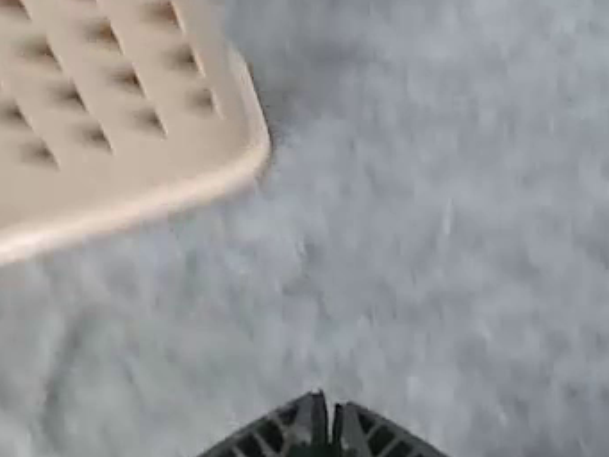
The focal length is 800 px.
- Could you estimate how far the point at (442, 216) is from the camera?
- 223 millimeters
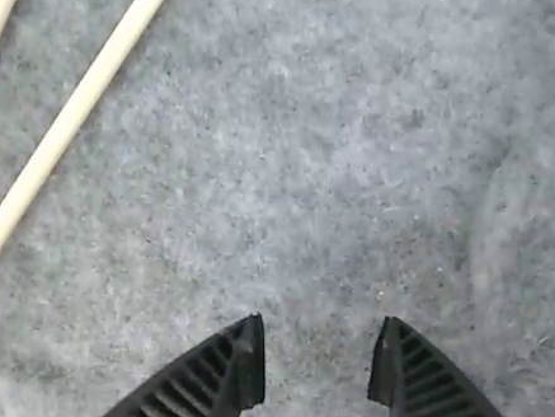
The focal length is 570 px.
- Could you estimate how far the point at (241, 303) is from the camera?
- 141 millimeters
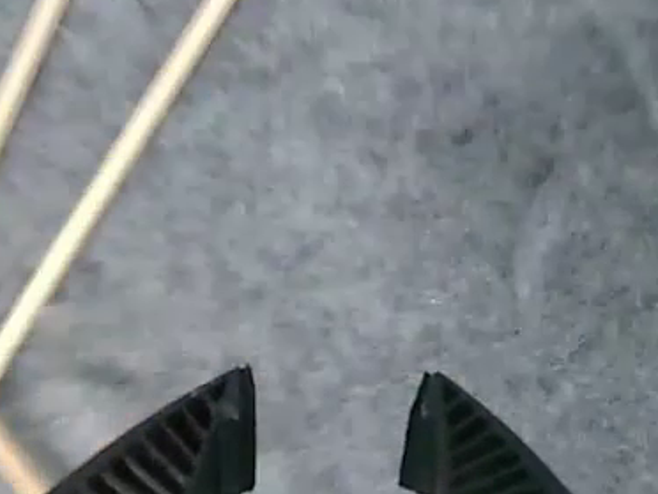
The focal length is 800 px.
- Could you estimate how far the point at (202, 222) is from the camera?
- 214 millimeters
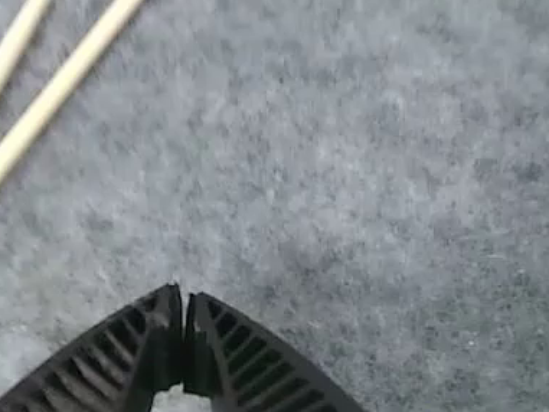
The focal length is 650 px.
- Could you estimate how far the point at (438, 28) is from the camera?
- 171 millimeters
